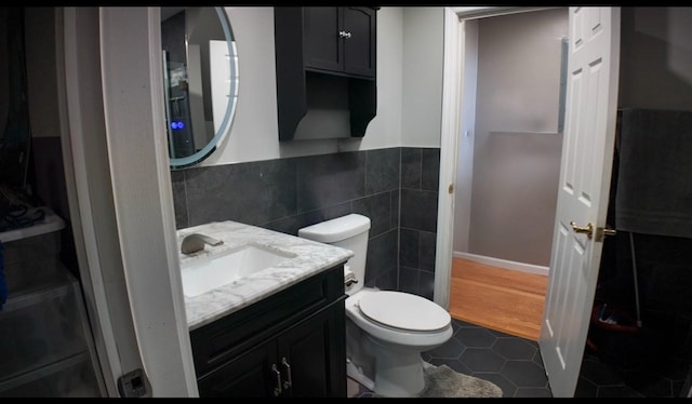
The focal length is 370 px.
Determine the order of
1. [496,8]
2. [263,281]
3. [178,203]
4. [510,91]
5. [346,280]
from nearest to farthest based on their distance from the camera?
[263,281] < [178,203] < [346,280] < [496,8] < [510,91]

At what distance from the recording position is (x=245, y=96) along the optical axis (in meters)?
1.55

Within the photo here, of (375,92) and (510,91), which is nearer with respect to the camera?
(375,92)

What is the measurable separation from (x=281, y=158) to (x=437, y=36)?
127 cm

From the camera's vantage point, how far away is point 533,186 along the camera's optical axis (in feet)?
10.2

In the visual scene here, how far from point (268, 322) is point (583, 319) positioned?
1.19 meters

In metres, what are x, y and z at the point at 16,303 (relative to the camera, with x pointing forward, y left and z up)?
(0.56, 0.50, -0.15)

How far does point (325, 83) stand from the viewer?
1887 millimetres

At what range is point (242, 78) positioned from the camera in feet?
5.02

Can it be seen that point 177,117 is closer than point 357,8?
Yes

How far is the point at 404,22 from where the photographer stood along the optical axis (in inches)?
90.5

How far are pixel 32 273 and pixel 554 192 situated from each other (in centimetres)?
332

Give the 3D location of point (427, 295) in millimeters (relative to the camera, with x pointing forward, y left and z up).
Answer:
(2557, -572, -655)

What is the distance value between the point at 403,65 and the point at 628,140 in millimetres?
1296

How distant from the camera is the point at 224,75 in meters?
1.48

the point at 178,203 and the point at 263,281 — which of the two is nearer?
the point at 263,281

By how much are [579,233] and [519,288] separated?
5.31ft

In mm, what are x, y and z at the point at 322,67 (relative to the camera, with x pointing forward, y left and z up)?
(1624, 103, 599)

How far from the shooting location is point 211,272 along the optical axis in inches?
50.6

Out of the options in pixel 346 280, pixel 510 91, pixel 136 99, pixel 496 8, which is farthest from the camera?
pixel 510 91

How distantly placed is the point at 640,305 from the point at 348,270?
5.14 ft

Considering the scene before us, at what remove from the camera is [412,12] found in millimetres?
2244

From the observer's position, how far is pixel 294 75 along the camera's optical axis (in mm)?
1591
